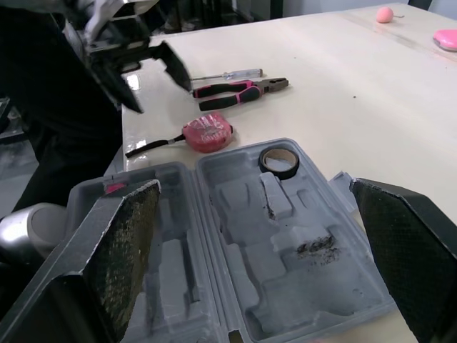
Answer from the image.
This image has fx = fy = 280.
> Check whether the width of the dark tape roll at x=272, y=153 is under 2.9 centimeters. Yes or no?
No.
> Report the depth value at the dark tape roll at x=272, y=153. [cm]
Depth: 31.6 centimeters.
